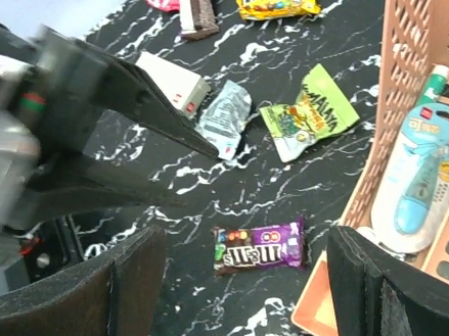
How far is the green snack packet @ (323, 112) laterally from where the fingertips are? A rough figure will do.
Right 79 mm.
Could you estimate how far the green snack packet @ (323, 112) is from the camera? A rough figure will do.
485 mm.
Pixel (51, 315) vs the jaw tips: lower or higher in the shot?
Lower.
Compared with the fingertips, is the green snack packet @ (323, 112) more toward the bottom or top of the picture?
Top.
